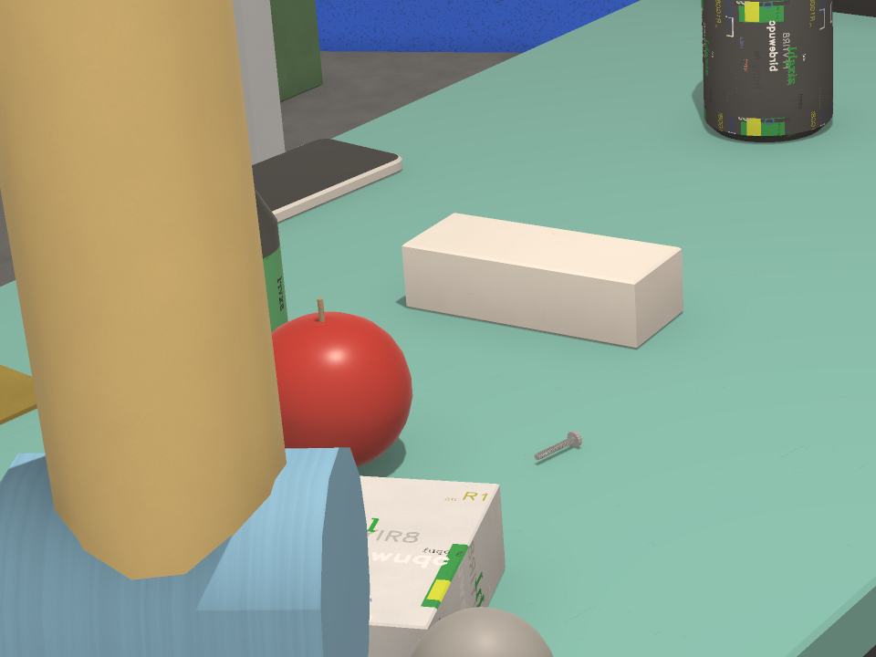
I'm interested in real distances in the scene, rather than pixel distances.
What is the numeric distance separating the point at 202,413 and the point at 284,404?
341 mm

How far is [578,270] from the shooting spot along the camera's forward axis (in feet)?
3.519

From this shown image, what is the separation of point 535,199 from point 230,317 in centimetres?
68.4

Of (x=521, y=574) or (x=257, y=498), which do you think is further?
(x=521, y=574)

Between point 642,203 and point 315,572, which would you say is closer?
point 315,572

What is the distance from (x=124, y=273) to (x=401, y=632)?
9.60 inches

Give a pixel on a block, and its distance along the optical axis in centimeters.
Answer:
(544, 279), 108.2 centimeters

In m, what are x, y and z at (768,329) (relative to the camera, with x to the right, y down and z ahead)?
(0.157, 0.001, 1.079)

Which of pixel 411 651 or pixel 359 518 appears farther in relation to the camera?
pixel 411 651

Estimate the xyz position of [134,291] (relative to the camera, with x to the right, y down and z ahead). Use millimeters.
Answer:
(-77, -9, 579)

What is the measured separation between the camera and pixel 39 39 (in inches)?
21.71

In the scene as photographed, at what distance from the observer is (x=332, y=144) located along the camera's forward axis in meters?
1.355

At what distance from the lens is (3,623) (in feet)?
2.031

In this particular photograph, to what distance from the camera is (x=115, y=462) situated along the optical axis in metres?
0.600

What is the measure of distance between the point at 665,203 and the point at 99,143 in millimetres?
717

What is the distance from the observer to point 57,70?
1.816 feet

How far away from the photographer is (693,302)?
1.116 meters

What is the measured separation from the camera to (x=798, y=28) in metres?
1.297
